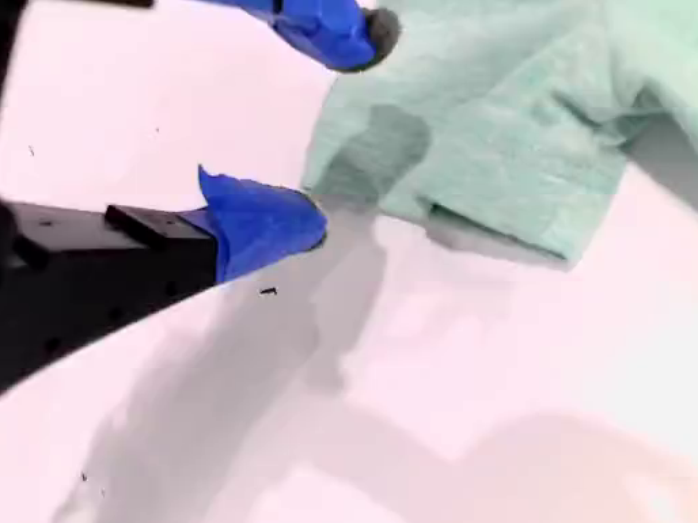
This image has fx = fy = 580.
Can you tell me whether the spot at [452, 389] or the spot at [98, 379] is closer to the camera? Between the spot at [452, 389] and the spot at [98, 379], the one more in the foreground is the spot at [452, 389].
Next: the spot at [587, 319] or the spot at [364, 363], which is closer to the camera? Between the spot at [587, 319] and the spot at [364, 363], the lens is nearest to the spot at [587, 319].
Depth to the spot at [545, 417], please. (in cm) From where the picture was taken, the spot at [545, 417] is about 12.2cm away.
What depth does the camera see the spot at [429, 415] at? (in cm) The camera sees the spot at [429, 415] at a depth of 13.6cm.
